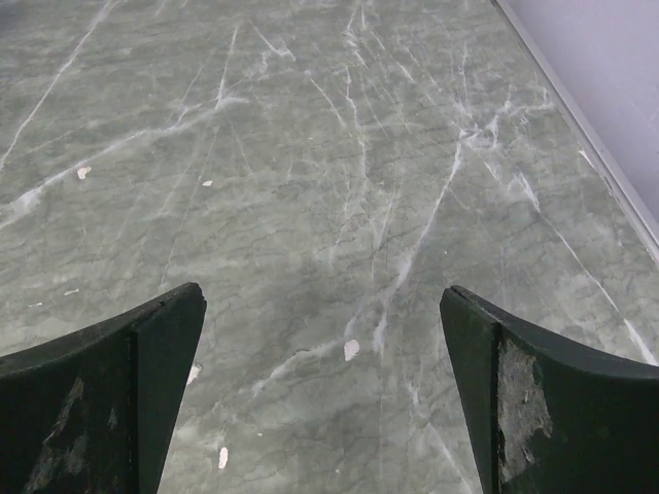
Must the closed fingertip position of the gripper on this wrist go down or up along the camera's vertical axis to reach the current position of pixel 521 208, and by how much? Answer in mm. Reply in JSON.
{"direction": "up", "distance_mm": 40}

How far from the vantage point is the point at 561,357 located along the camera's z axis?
2.93 inches

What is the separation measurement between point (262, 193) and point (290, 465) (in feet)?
0.491

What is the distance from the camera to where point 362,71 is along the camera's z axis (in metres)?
0.318

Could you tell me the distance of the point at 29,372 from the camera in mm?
70

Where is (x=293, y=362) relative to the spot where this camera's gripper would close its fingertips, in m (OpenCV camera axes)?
(-0.018, 0.041, 0.049)

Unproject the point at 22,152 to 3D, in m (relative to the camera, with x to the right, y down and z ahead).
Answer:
(-0.198, -0.057, 0.251)

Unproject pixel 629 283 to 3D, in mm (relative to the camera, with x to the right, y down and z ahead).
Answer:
(173, 23, 237)

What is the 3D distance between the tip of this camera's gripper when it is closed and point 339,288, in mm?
72

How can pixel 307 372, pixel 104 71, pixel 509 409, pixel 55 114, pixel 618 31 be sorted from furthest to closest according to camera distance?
1. pixel 618 31
2. pixel 104 71
3. pixel 55 114
4. pixel 307 372
5. pixel 509 409

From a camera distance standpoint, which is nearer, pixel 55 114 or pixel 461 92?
pixel 55 114

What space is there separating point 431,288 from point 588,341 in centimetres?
8.8

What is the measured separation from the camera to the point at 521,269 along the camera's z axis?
236mm

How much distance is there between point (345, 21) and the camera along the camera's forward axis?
351 mm

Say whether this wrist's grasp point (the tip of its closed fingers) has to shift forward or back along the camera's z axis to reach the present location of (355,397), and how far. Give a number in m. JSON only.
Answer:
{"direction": "forward", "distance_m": 0.043}

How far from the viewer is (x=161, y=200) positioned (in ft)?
0.791

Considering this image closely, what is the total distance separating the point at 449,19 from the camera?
366mm

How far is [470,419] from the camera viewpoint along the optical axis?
0.119m

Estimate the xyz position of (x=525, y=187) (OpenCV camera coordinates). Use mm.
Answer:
(126, -38, 269)

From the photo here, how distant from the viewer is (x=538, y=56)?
0.358m

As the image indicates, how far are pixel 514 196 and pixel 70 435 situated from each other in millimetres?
261

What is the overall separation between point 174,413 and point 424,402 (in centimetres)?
11.9

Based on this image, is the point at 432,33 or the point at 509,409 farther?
the point at 432,33

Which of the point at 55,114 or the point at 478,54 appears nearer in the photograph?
the point at 55,114

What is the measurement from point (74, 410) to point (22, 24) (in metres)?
0.371

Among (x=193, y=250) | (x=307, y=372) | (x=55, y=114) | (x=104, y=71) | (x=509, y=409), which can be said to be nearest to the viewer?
(x=509, y=409)

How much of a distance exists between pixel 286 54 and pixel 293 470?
0.291m
